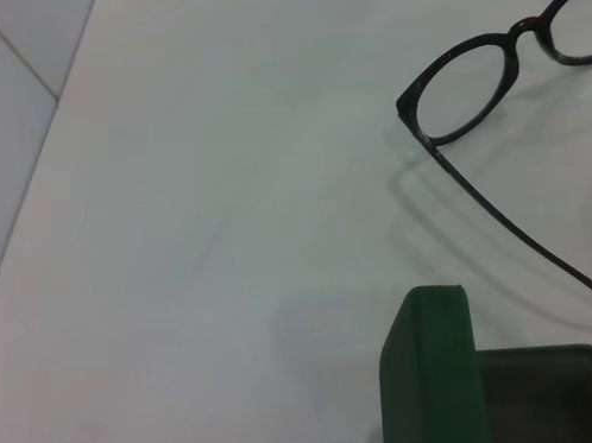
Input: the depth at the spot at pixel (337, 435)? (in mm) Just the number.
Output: 306
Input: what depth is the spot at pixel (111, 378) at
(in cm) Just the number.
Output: 36.0
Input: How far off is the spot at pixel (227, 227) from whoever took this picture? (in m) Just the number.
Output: 0.391
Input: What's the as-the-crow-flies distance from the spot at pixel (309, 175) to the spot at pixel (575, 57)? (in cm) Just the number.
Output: 14.9
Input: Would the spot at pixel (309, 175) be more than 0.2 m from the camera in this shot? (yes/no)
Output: Yes
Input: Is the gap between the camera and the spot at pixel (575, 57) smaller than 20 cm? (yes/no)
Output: No
